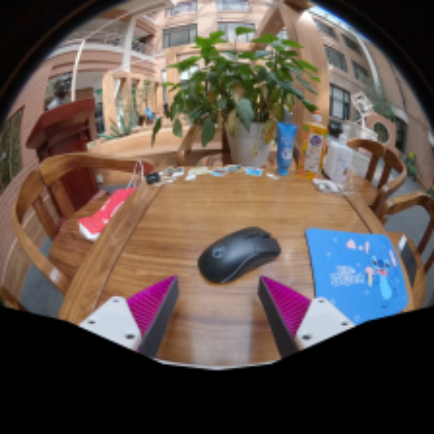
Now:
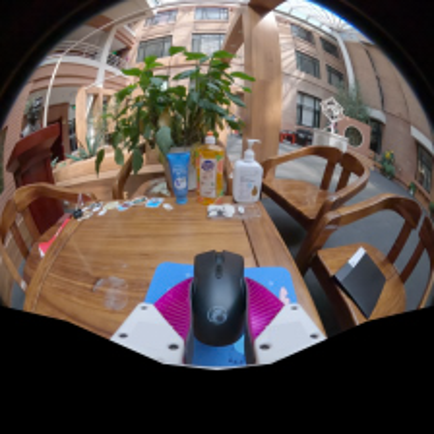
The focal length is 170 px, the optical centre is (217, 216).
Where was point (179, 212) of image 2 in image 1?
[286, 182]
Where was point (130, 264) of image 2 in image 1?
[272, 231]
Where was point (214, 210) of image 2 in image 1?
[320, 183]
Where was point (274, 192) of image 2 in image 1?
hidden
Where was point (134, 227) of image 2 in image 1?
[249, 193]
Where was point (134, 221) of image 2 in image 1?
[245, 188]
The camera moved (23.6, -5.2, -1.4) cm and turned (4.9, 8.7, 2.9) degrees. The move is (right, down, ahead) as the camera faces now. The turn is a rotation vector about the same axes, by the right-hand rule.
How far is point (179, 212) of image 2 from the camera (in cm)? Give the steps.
Same point in image 1: (286, 182)
Lens distortion: too large to triangulate
Depth ≈ 48.8 cm
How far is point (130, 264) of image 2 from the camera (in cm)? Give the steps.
Same point in image 1: (272, 231)
Lens distortion: too large to triangulate
Depth ≈ 31.1 cm
